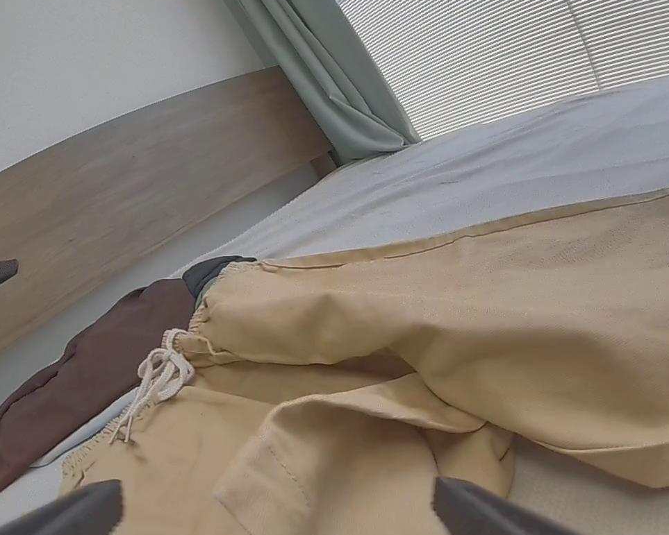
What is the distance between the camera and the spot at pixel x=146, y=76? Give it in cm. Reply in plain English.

The camera is separated from the spot at pixel x=146, y=76 by 99.1 centimetres.

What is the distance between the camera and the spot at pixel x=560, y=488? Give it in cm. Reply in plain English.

The camera is separated from the spot at pixel x=560, y=488 by 10.3 centimetres.

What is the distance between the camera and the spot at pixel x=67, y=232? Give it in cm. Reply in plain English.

The camera is separated from the spot at pixel x=67, y=232 by 75.1 centimetres.

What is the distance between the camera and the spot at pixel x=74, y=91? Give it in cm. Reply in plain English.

The camera is separated from the spot at pixel x=74, y=91 by 82.9 centimetres.

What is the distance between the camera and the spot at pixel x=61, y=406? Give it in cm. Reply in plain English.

The camera is separated from the spot at pixel x=61, y=406 by 31.5 centimetres.

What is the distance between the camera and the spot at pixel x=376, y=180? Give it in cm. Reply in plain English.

The camera is separated from the spot at pixel x=376, y=180 by 79.3 centimetres.

